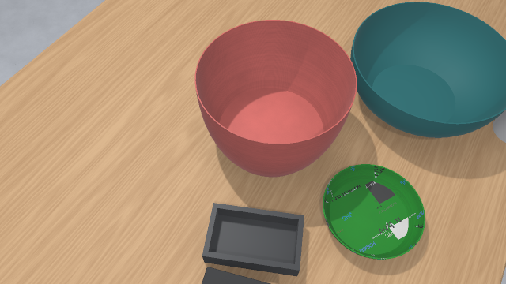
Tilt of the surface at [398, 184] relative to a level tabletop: 65 degrees
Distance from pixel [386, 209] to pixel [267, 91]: 19.2 centimeters
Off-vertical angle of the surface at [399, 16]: 10 degrees
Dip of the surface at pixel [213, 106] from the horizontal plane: 74 degrees
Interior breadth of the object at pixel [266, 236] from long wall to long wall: 4.3 centimeters
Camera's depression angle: 58 degrees
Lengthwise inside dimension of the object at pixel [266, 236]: 8.0 centimeters
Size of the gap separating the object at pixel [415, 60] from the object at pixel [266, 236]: 13.5 centimeters
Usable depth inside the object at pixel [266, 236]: 1.8 centimeters
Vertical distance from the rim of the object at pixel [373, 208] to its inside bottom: 1.9 centimeters
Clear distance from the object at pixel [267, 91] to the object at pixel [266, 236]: 3.7 centimeters
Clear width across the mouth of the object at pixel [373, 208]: 9.7 centimeters
